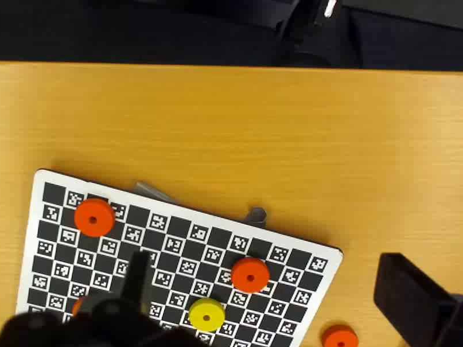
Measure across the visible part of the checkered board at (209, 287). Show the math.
True span ≈ 29.8 cm
Edges: (25, 239), (313, 315)
Span in pixels = √((313 − 25)² + (315 − 239)²) = 298 px
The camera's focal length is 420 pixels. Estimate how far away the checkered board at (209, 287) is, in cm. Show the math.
Distance from the camera = focal length × true span ÷ span in pixels = 420 × 29.8 ÷ 298 = 42.0 cm
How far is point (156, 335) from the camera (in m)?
0.097
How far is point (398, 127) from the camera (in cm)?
38.1
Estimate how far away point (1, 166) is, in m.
0.403
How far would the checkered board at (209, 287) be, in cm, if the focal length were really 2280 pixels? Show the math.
Distance from the camera = focal length × true span ÷ span in pixels = 2280 × 29.8 ÷ 298 = 228.0 cm
